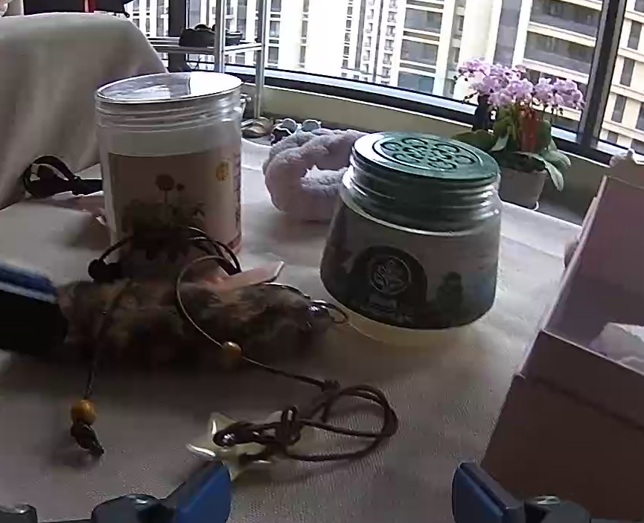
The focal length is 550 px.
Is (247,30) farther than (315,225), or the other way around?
(247,30)

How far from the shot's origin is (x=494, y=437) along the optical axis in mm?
167

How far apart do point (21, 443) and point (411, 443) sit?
0.15 metres

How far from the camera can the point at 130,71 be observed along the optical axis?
0.43 metres

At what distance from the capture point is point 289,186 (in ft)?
1.12

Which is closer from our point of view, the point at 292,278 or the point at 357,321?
the point at 357,321

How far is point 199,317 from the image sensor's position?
22.5 centimetres

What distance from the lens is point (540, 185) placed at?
1729 millimetres

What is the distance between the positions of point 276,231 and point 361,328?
115mm

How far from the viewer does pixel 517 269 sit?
0.32m

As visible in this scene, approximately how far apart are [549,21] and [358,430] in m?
2.06

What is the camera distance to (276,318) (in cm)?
22.9

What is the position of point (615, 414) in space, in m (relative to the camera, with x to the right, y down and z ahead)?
(0.084, 0.042, 0.139)

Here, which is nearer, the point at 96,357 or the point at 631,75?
the point at 96,357

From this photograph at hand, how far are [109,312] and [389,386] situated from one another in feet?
0.40

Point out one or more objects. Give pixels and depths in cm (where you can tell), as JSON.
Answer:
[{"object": "brown furry pouch", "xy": [199, 320], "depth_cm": 22.5}, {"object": "green-lidded jar", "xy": [415, 234], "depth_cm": 21.8}, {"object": "pale star pendant", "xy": [228, 454]}, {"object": "cord necklace", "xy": [325, 428]}]

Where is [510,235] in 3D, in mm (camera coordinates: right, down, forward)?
(125, -20, 357)

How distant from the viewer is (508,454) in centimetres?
16.6
